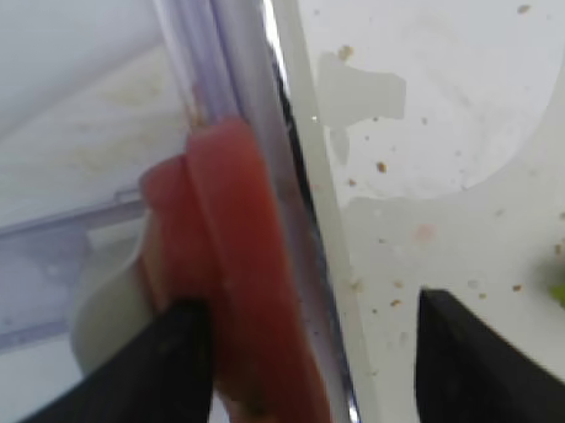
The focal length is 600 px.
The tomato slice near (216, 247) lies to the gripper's left.
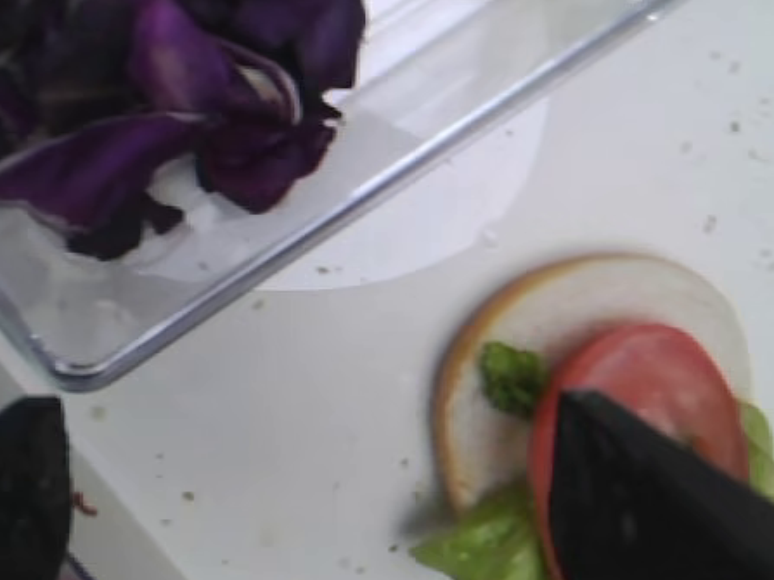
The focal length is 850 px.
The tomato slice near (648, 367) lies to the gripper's right.
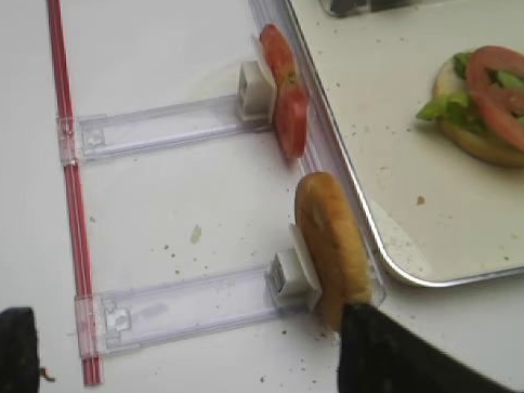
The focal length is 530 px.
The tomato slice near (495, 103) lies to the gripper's right.
